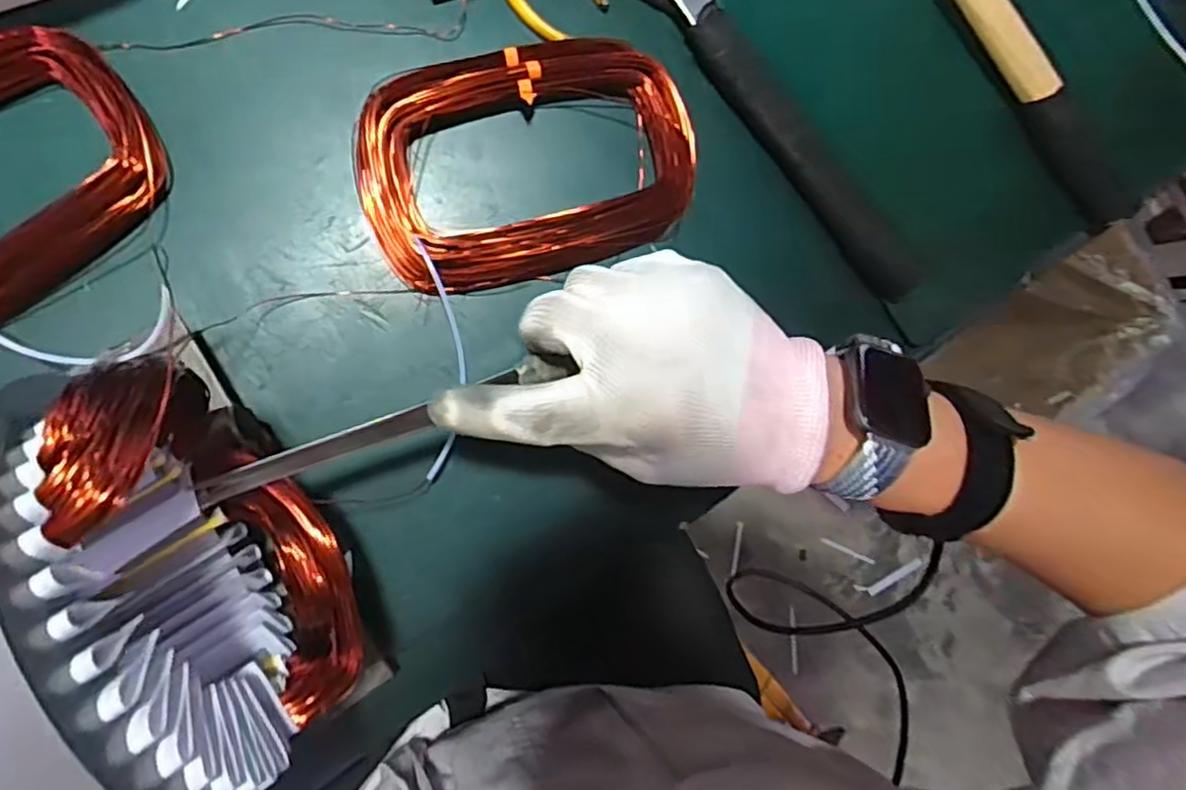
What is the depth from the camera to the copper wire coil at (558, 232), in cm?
36.9
